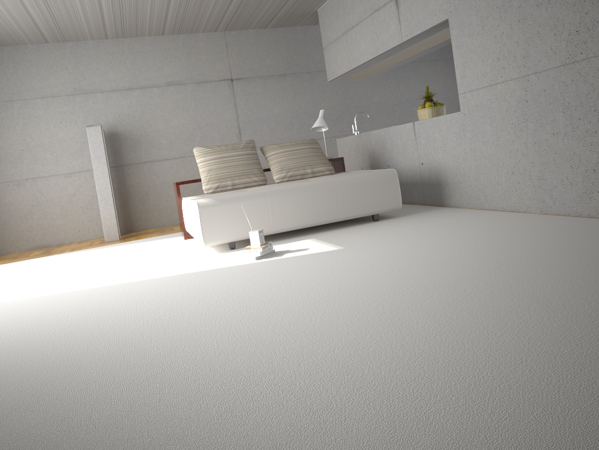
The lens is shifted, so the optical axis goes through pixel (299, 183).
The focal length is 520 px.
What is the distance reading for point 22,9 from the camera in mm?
6487

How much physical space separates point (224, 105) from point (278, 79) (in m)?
1.08

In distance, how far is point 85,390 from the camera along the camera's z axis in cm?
202

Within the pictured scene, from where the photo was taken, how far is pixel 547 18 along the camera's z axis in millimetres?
4071

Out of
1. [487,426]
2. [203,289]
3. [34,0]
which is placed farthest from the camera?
[34,0]

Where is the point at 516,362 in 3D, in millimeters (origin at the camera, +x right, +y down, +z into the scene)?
(714, 590, 1704)

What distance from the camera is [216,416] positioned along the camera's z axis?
164cm

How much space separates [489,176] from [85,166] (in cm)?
617

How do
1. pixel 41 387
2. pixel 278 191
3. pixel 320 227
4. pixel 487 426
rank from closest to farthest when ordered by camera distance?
pixel 487 426
pixel 41 387
pixel 278 191
pixel 320 227

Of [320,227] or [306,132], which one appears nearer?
[320,227]

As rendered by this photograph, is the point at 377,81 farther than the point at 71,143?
Yes

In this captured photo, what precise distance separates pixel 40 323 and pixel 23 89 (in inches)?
234

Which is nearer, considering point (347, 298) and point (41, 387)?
point (41, 387)

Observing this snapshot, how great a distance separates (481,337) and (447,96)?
8.92 metres

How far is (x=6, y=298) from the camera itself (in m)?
4.23

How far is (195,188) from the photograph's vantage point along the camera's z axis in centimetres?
877

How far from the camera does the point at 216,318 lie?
9.01 feet

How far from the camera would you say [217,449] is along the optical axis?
1447 mm

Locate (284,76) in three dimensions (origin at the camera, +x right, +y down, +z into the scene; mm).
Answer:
(-267, -1913, 9253)

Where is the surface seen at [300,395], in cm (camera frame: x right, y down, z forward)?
(0, 70, 170)

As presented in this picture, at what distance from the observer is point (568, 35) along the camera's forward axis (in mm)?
3909

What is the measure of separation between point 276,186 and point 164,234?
2.62 metres

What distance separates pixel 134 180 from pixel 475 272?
6.72 m
